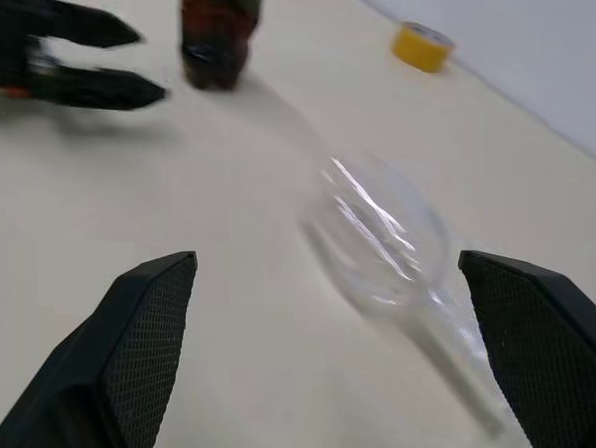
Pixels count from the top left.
Query: Find the distance between the spot at pixel x=418, y=416 and the camera. Tell me briefly.
Result: About 8 inches.
Query: The spot at pixel x=378, y=237 or the spot at pixel x=305, y=117, which one's closer? Tell me briefly.
Result: Should be the spot at pixel x=378, y=237.
Query: I'd like the distance from the camera to the spot at pixel x=342, y=269. Answer in a sentence.
Result: The depth is 10 inches.
Query: How much deeper does the spot at pixel x=98, y=79 sit in the image than the spot at pixel x=412, y=402? Tell me briefly.
Result: Estimated 2 inches.
Query: depth of the spot at pixel x=553, y=350
Answer in a sentence.
Result: It's about 3 inches away.
